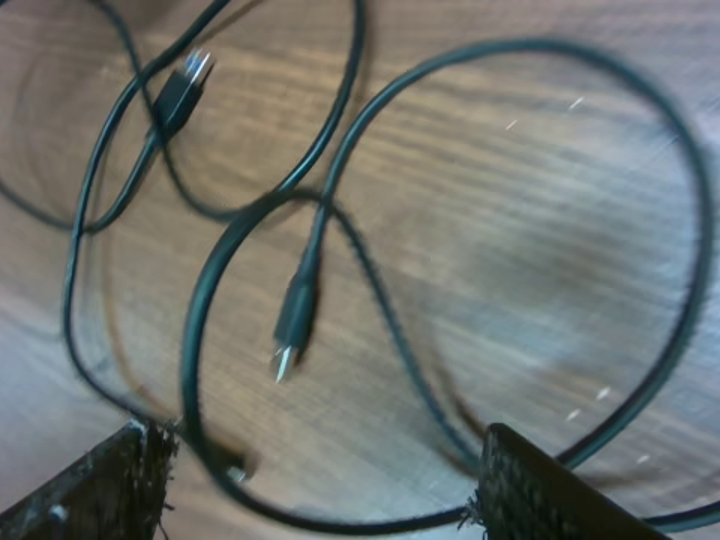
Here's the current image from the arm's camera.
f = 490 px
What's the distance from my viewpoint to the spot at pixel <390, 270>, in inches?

The depth is 7.0 in.

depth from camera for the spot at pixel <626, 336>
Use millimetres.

Maybe 145 mm.

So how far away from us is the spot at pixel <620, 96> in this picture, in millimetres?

I'd estimate 149 mm.

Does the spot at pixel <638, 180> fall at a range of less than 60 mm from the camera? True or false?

False

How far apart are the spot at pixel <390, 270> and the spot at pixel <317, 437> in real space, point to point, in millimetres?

roughly 70 mm

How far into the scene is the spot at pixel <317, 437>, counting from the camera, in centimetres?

The spot at pixel <317, 437> sits about 18.6 cm away.

